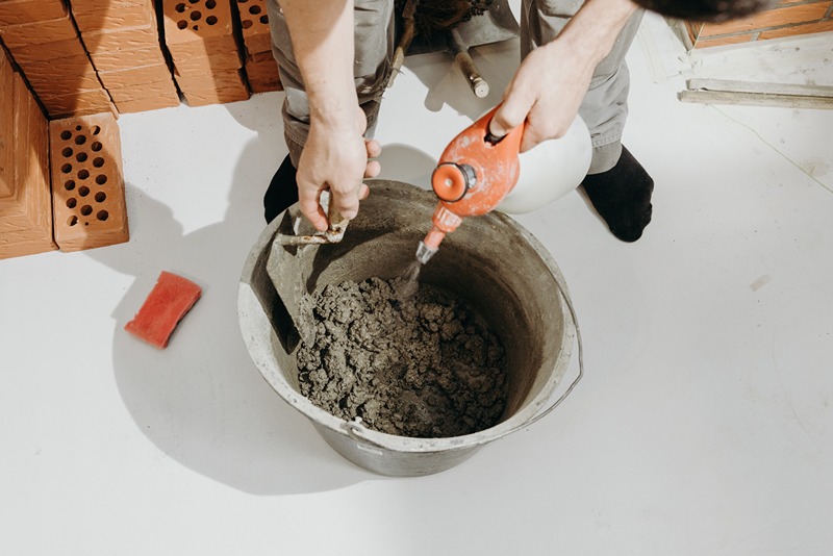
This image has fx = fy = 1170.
**Determine whether the perforated brick at 87,182 is located at a distance greater than 0.7m from the camera.
A. Yes B. No**
A. Yes

**Compute the depth of the metal trowel at 293,264 in camera coordinates.
A. 4.63m B. 1.51m C. 2.64m D. 0.86m**
B. 1.51m

**Find the distance between the spot at 428,20 and the camera.
A. 0.96m B. 1.89m**
B. 1.89m

